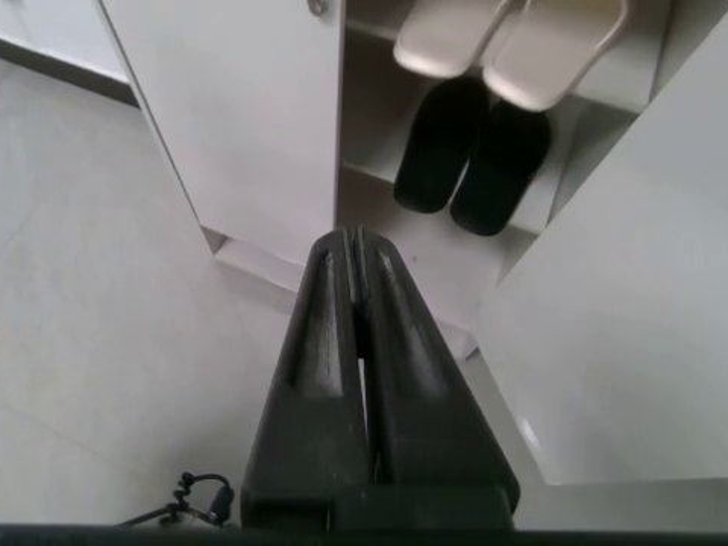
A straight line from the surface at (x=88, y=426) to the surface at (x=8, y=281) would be 39.2 centimetres long.
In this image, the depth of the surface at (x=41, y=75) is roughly 124.4 centimetres.
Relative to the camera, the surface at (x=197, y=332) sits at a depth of 102.3 centimetres.
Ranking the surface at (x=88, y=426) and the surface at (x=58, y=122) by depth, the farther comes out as the surface at (x=58, y=122).
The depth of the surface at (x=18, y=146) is 116.3 centimetres.
